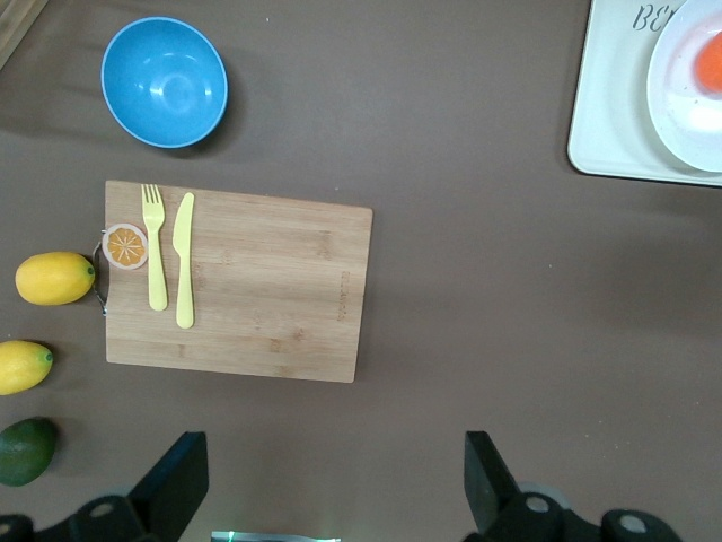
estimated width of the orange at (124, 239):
54 millimeters
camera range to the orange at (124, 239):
539 millimeters
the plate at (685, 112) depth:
565 millimeters
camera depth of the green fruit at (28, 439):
553 millimeters
